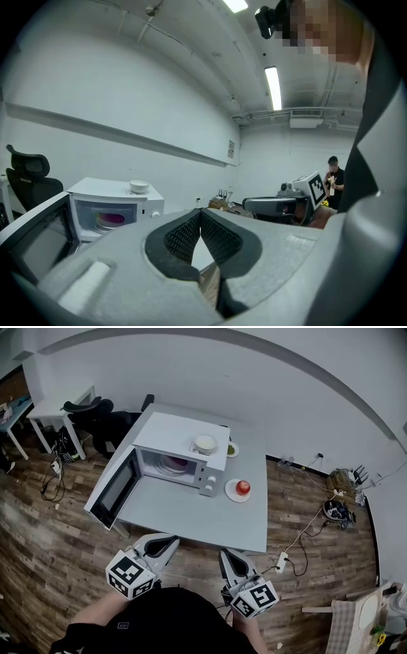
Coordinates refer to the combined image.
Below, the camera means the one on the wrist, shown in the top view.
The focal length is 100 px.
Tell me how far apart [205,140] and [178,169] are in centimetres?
88.5

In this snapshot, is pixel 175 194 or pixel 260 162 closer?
pixel 175 194

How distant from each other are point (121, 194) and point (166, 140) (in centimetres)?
124.9

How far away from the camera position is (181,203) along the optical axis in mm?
1932

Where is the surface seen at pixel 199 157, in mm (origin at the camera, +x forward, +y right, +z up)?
(2256, -57, 89)

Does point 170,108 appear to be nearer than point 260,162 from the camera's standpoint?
Yes

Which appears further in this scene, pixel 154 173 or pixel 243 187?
pixel 243 187

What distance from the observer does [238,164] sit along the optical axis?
355.7 centimetres

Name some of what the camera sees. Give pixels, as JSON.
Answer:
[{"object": "eggplant", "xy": [112, 220]}]

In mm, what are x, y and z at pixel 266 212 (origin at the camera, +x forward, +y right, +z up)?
(150, 122, -98)

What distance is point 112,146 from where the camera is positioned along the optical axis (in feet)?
3.351

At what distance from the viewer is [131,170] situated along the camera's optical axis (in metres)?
1.244

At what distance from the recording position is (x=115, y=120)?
91.5cm

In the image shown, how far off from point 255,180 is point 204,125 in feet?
8.189

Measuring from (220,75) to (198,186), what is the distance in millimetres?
2623

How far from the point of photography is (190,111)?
70.62 inches

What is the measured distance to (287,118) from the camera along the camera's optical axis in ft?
8.001

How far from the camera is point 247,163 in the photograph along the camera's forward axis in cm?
333.5
